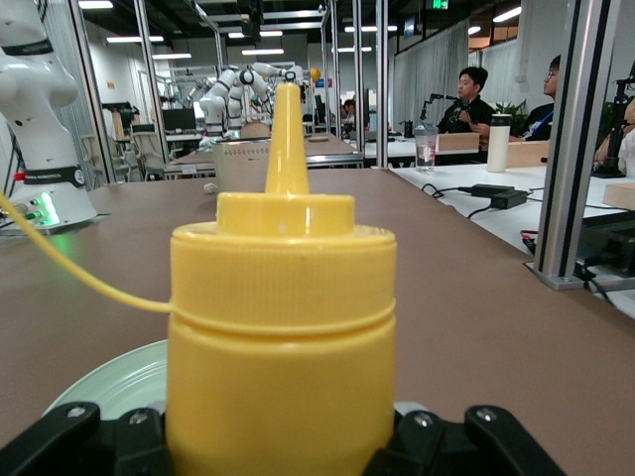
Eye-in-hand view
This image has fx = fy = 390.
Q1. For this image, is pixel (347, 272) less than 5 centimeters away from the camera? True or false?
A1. False

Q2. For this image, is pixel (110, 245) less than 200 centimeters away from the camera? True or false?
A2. True

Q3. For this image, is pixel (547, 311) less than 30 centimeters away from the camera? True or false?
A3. False

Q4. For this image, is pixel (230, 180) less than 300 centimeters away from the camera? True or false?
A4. True

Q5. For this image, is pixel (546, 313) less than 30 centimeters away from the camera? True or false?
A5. False

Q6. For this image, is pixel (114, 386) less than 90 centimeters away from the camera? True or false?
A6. True

